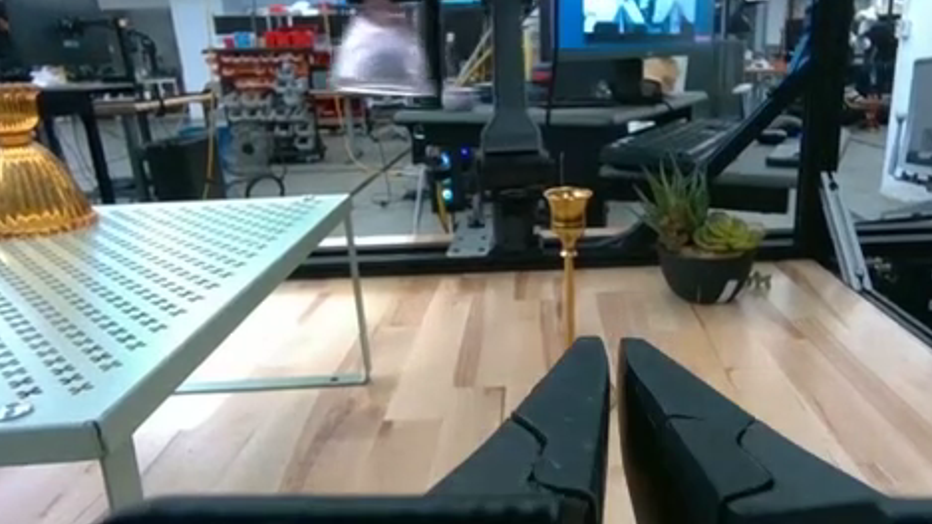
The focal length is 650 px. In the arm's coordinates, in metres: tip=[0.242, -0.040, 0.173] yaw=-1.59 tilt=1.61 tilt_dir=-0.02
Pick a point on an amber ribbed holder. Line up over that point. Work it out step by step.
Amber ribbed holder: at (28, 203)
Where the gripper would land: below the picture
Offset right in the picture ≈ -0.319 m
Offset up in the picture ≈ 0.265 m
Picture right, in the arm's axes = (cos(yaw), sin(yaw)) = (cos(-1.59), sin(-1.59)) = (-0.019, -1.000)
Picture up, in the arm's axes = (-sin(yaw), cos(yaw)) = (1.000, -0.019)
Move = offset right * picture right + offset up * picture up = -0.319 * (-0.019, -1.000) + 0.265 * (1.000, -0.019) = (0.271, 0.314) m
Target = tip + move = (0.242, -0.040) + (0.271, 0.314) = (0.513, 0.274) m
Distance to move = sqrt(0.271^2 + 0.314^2) = 0.415 m
Lined up already (within 0.02 m)? 0.415 >= 0.02, so no
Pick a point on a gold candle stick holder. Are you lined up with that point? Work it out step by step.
Gold candle stick holder: at (569, 197)
Where the gripper would land: below the picture
Offset right in the picture ≈ -0.002 m
Offset up in the picture ≈ 0.300 m
Picture right, in the arm's axes = (cos(yaw), sin(yaw)) = (cos(-1.59), sin(-1.59)) = (-0.019, -1.000)
Picture up, in the arm's axes = (-sin(yaw), cos(yaw)) = (1.000, -0.019)
Move = offset right * picture right + offset up * picture up = -0.002 * (-0.019, -1.000) + 0.300 * (1.000, -0.019) = (0.300, -0.004) m
Target = tip + move = (0.242, -0.040) + (0.300, -0.004) = (0.542, -0.044) m
Distance to move = sqrt(0.300^2 + (-0.004)^2) = 0.300 m
Lined up (within 0.02 m)? 0.300 >= 0.02, so no
